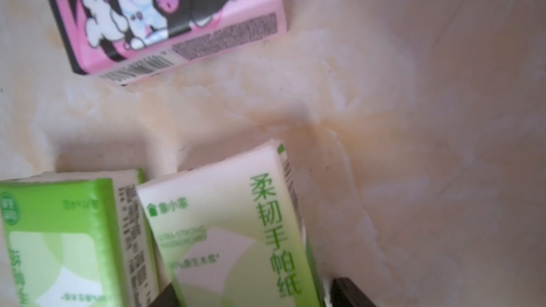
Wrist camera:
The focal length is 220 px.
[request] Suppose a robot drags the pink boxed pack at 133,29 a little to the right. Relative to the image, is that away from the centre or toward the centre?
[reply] Toward the centre.
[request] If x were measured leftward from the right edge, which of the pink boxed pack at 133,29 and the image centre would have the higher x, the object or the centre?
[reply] The object.
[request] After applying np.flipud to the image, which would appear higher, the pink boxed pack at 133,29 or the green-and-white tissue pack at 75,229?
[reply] The green-and-white tissue pack.
